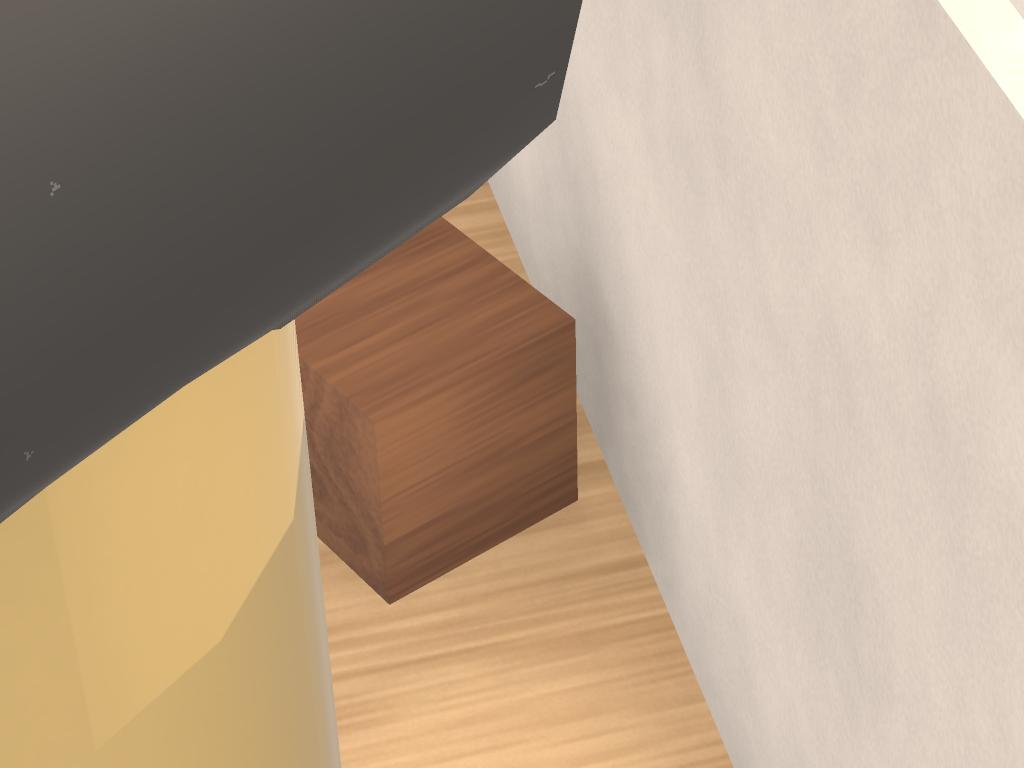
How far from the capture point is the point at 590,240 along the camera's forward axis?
1.434ft

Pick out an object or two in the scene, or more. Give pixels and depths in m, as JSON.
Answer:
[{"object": "cube", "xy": [435, 410], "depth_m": 0.413}]

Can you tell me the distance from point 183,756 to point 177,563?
24 mm

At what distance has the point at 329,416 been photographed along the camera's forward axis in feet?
1.374

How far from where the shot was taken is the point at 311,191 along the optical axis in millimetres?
205

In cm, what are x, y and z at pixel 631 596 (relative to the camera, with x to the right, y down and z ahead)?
(2.0, 3.6, 43.2)

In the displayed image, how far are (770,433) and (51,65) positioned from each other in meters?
0.181

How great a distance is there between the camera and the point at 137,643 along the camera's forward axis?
229 millimetres

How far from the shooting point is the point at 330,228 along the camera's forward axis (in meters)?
0.212

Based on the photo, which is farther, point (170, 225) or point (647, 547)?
point (647, 547)

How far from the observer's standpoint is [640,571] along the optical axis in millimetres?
436

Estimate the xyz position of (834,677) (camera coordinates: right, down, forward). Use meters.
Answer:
(0.042, 0.039, 0.336)

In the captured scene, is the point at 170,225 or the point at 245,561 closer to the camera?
the point at 170,225

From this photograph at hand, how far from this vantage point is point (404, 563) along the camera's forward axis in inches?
16.87

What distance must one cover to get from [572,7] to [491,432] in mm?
207

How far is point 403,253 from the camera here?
1.440 feet

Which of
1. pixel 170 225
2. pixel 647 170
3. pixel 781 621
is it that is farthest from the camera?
pixel 647 170
